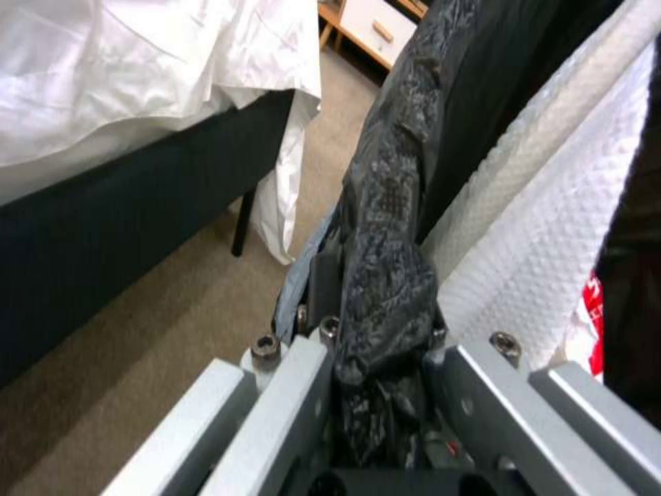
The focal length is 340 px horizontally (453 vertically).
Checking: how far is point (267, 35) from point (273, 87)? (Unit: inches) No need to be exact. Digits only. 2
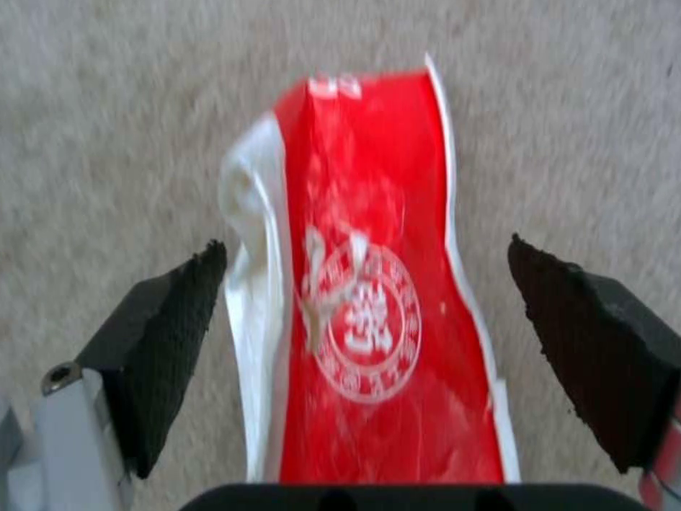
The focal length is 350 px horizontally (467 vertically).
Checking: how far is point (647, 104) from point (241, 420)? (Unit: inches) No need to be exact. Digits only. 8
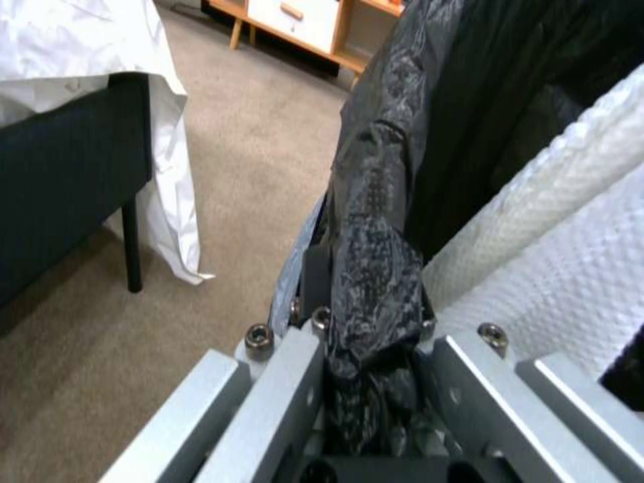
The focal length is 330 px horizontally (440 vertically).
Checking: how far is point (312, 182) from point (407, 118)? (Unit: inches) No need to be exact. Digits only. 41
